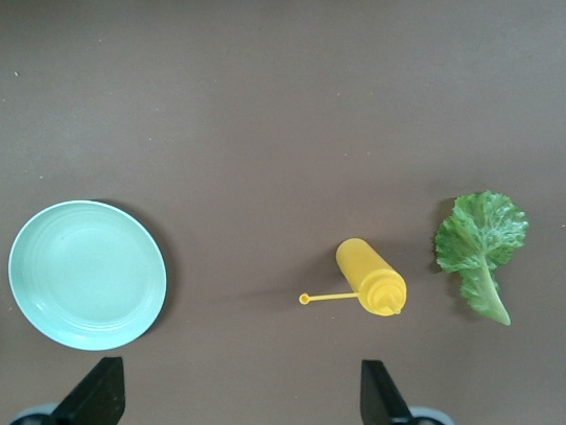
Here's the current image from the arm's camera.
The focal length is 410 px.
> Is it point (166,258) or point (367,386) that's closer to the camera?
point (367,386)
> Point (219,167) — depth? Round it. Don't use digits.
fifty-one centimetres
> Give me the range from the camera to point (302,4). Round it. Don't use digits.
forty-eight centimetres
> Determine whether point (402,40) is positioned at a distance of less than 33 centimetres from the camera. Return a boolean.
false
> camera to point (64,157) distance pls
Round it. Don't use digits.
fifty centimetres
